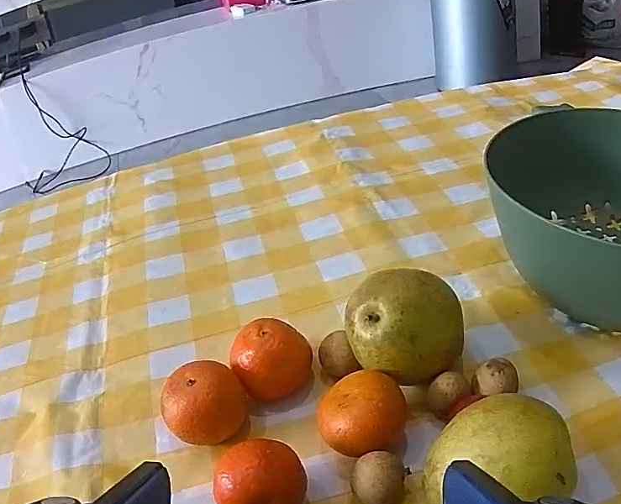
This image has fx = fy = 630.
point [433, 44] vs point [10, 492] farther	point [433, 44]
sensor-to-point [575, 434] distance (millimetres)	291
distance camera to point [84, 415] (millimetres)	353
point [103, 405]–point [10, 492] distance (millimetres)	80
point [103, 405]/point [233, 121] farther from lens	point [233, 121]
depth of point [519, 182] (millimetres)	423
